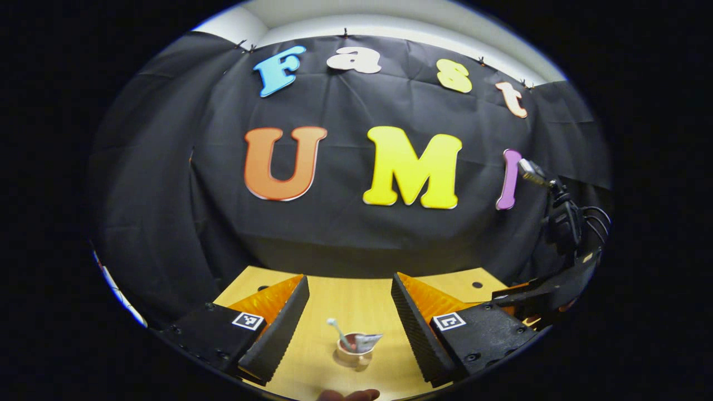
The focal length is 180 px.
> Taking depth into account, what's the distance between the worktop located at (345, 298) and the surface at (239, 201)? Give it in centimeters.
Just about 54.2 centimeters.
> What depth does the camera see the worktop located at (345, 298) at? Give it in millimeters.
Estimated at 504 millimeters.
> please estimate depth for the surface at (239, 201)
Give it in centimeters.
56.7 centimeters or so.
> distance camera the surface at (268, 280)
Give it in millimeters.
It's 532 millimeters away.
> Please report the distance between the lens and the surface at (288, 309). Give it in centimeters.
Close to 8.7 centimeters.
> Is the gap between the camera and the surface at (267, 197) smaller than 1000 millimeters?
yes
